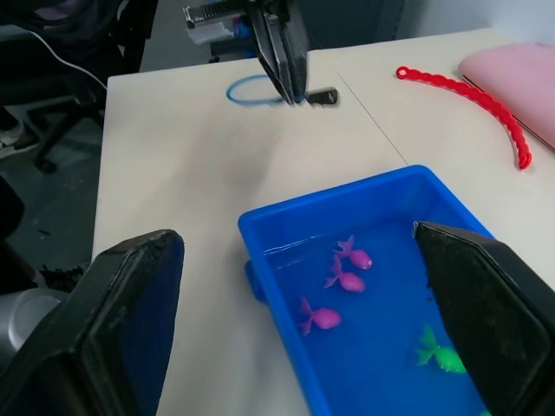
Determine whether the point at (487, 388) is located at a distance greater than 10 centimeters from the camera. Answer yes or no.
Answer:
no
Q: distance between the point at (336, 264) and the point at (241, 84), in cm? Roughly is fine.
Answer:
36 centimeters
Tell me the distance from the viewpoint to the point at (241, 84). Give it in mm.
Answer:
560 millimeters
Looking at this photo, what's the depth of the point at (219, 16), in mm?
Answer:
211 millimeters
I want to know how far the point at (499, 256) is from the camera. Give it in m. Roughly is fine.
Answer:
0.07 meters
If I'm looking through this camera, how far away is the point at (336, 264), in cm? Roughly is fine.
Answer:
33 centimeters
